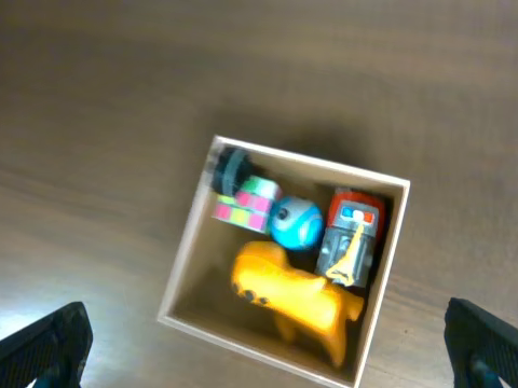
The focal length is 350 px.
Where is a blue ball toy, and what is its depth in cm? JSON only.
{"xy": [296, 217], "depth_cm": 36.6}
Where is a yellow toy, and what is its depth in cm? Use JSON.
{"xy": [312, 305], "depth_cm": 33.1}
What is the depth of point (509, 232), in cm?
37.5
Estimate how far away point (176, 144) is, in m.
0.48
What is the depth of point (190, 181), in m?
0.46
